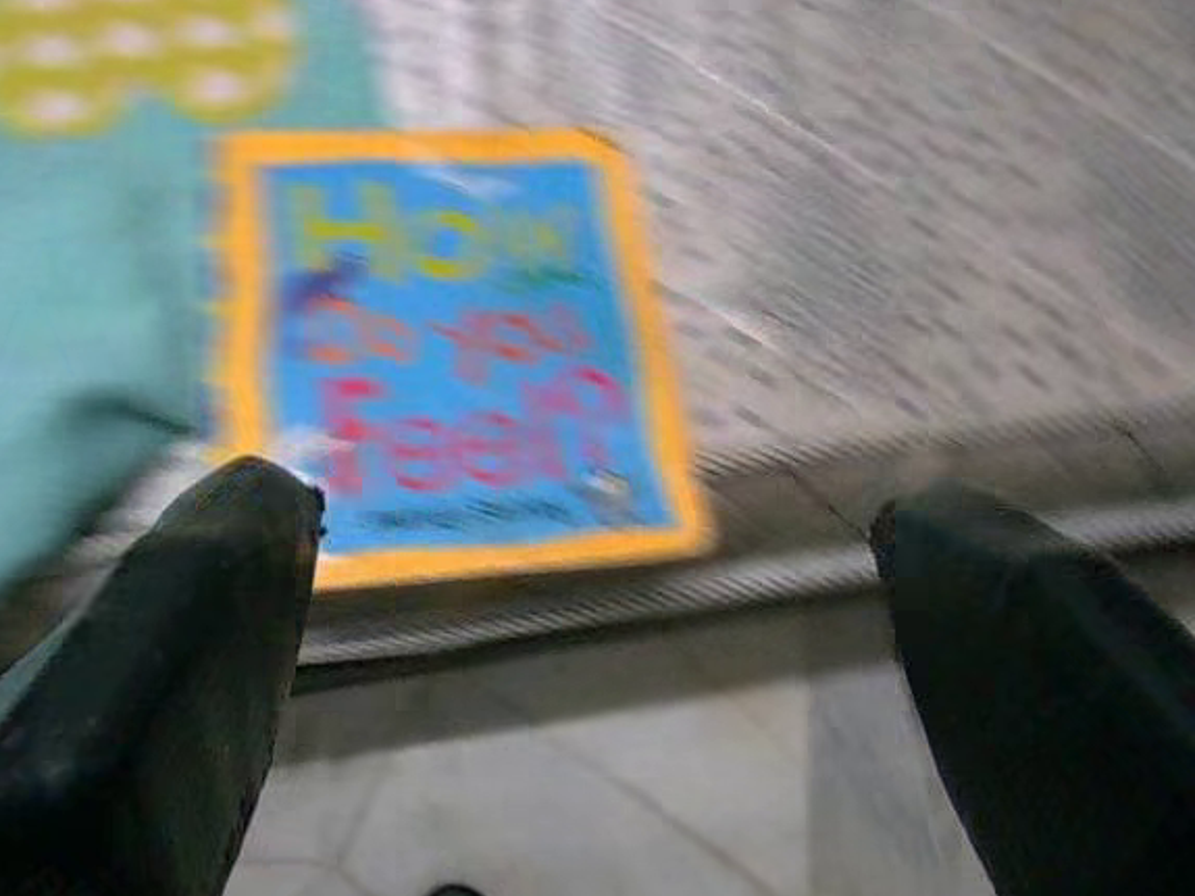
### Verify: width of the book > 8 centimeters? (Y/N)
Y.

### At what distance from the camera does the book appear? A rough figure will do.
29 centimeters.

